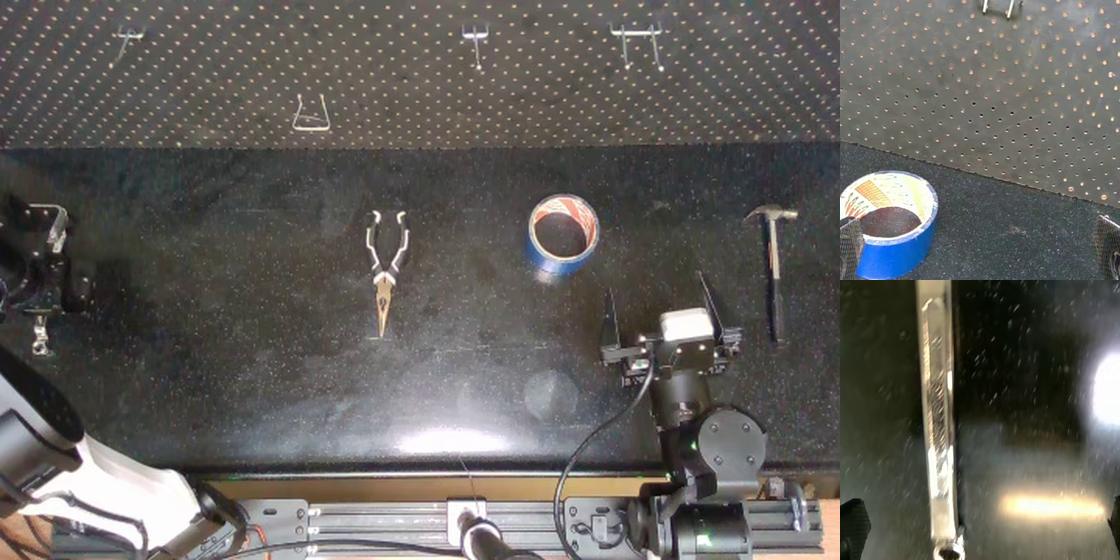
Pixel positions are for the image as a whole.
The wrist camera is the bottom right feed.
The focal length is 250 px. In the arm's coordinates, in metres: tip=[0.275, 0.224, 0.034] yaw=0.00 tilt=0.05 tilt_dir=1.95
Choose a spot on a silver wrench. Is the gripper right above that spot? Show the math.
Silver wrench: at (937, 420)
Going straight down, the gripper lands at: (988, 472)
Offset right in the picture ≈ -0.022 m
Offset up in the picture ≈ 0.027 m
Picture right, in the arm's axes = (cos(yaw), sin(yaw)) = (cos(0.00), sin(0.00)) = (1.000, 0.000)
Picture up, in the arm's axes = (-sin(yaw), cos(yaw)) = (0.000, 1.000)
Move = offset right × picture right + offset up × picture up = -0.022 × (1.000, 0.000) + 0.027 × (0.000, 1.000) = (-0.022, 0.027) m
Target = tip + move = (0.275, 0.224) + (-0.022, 0.027) = (0.253, 0.251) m
Length of the move = √((-0.022)² + 0.027²) = 0.035 m
Lined up (within 0.02 m)? 0.035 ≥ 0.02, so no
